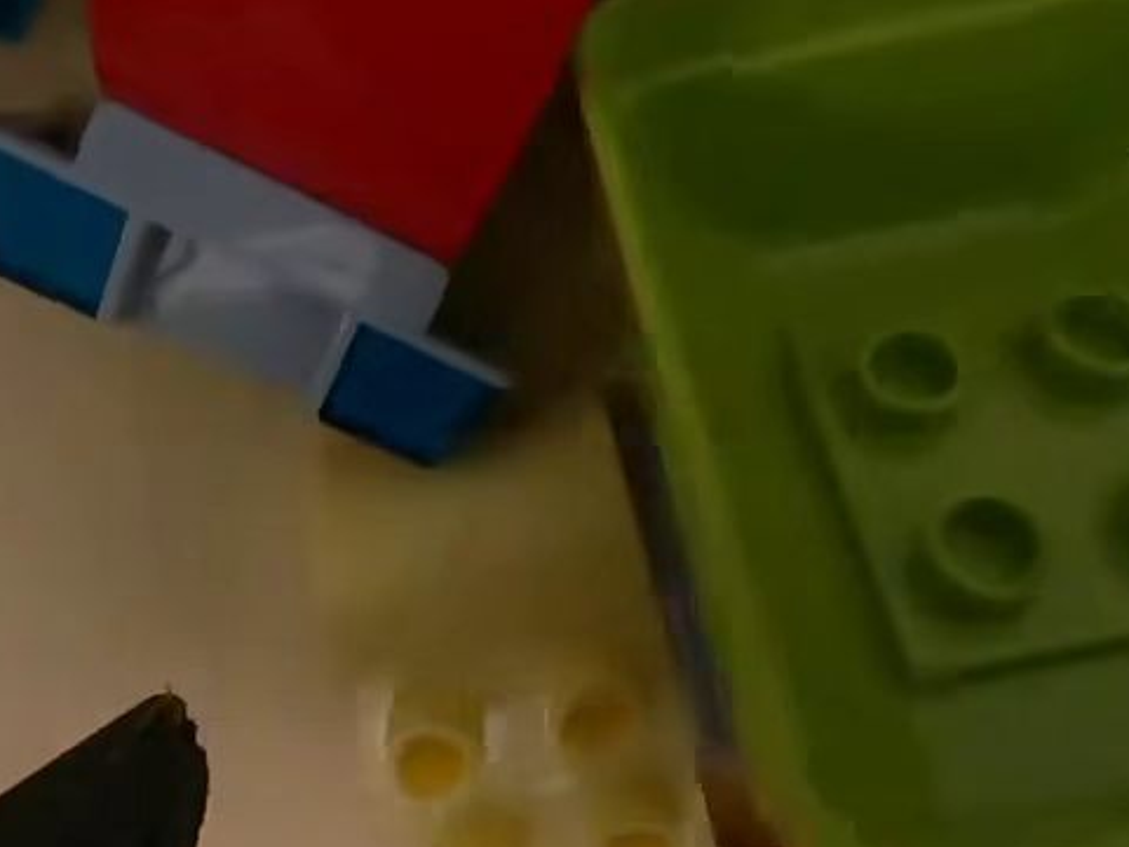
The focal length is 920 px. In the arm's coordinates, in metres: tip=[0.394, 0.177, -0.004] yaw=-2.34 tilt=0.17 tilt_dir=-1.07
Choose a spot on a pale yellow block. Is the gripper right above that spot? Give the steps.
Pale yellow block: at (508, 751)
Going straight down, the gripper lands at: (531, 749)
Offset right in the image ~ -0.003 m
Offset up in the image ~ 0.001 m
Image right, in the arm's axes = (cos(yaw), sin(yaw)) = (cos(-2.34), sin(-2.34)) = (-0.696, -0.718)
Image up, in the arm's axes = (-sin(yaw), cos(yaw)) = (0.718, -0.696)
Move = offset right * image right + offset up * image up = -0.003 * (-0.696, -0.718) + 0.001 * (0.718, -0.696) = (0.003, 0.001) m
Target = tip + move = (0.394, 0.177) + (0.003, 0.001) = (0.397, 0.178) m
Length of the move = sqrt(0.003**2 + 0.001**2) = 0.003 m
Lined up (within 0.02 m)? 0.003 < 0.02, so yes
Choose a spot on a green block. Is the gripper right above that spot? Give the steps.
Green block: at (979, 411)
Going straight down, the gripper lands at: (531, 749)
Offset right in the image ~ 0.039 m
Offset up in the image ~ 0.037 m
Image right, in the arm's axes = (cos(yaw), sin(yaw)) = (cos(-2.34), sin(-2.34)) = (-0.696, -0.718)
Image up, in the arm's axes = (-sin(yaw), cos(yaw)) = (0.718, -0.696)
Move = offset right * image right + offset up * image up = 0.039 * (-0.696, -0.718) + 0.037 * (0.718, -0.696) = (-0.001, -0.054) m
Target = tip + move = (0.394, 0.177) + (-0.001, -0.054) = (0.393, 0.123) m
Length of the move = sqrt((-0.001)**2 + (-0.054)**2) = 0.054 m
Lined up (within 0.02 m)? 0.054 >= 0.02, so no
